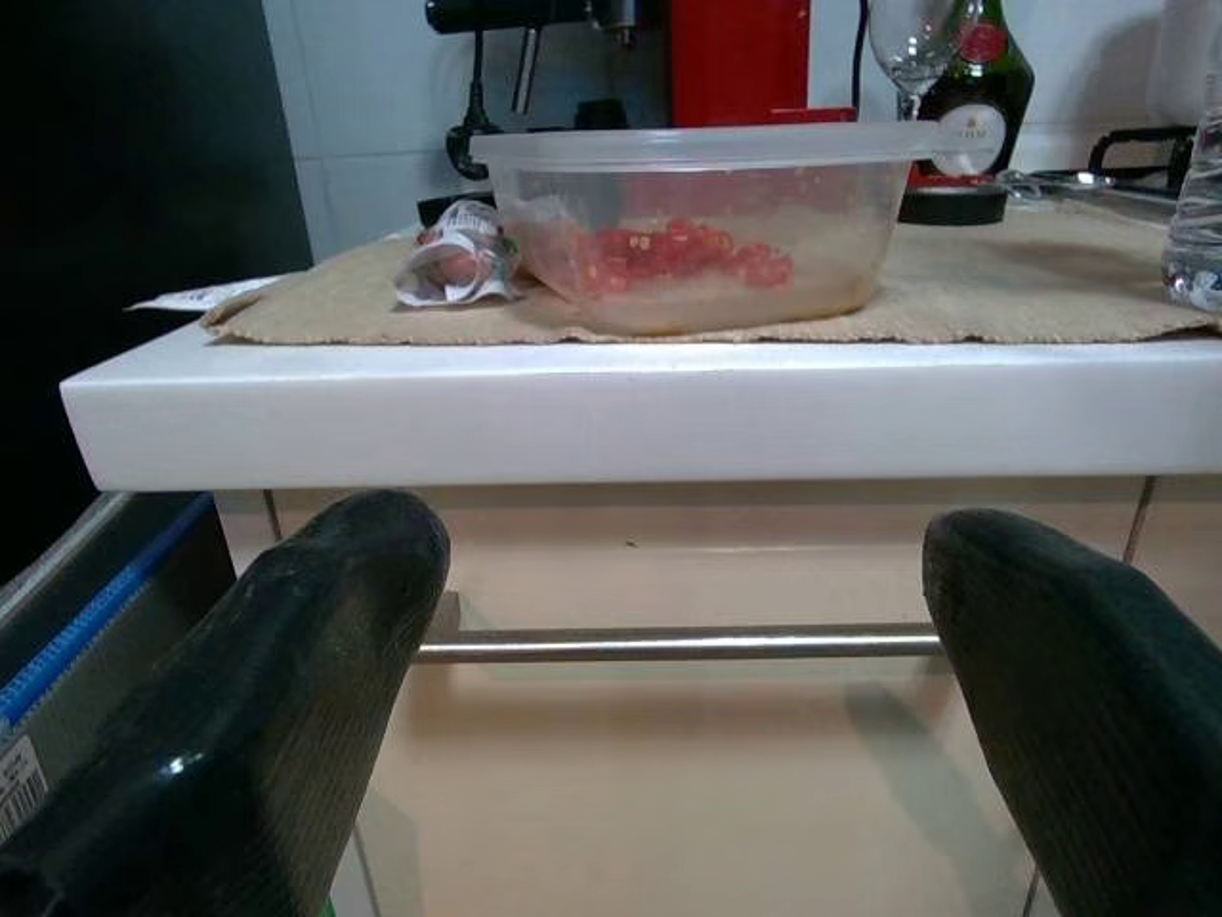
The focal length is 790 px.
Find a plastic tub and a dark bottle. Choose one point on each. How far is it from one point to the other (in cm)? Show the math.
Plastic tub: at (707, 228), depth ≈ 23.1 cm
Dark bottle: at (982, 94), depth ≈ 60.5 cm
Difference in the image plane ≈ 33.5 cm
Depth difference = 60.5 − 23.1 = 37.4 cm
Total distance = √(difference in the image plane² + depth difference²) = √(33.5² + 37.4²) = 50.2 cm
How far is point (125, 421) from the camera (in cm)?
23.6
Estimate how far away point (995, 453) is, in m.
0.234
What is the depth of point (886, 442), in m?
0.232
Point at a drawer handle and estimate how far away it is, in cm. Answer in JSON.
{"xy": [548, 644], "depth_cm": 25.5}
